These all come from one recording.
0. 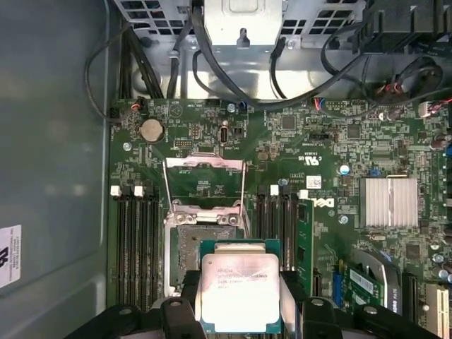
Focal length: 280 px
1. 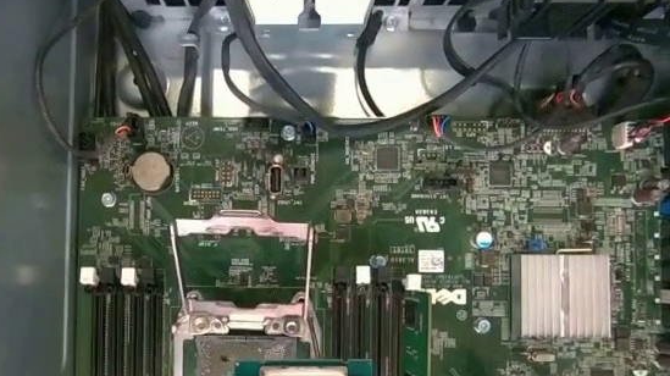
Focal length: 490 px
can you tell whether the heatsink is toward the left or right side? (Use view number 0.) Right.
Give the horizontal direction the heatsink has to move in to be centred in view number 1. Left.
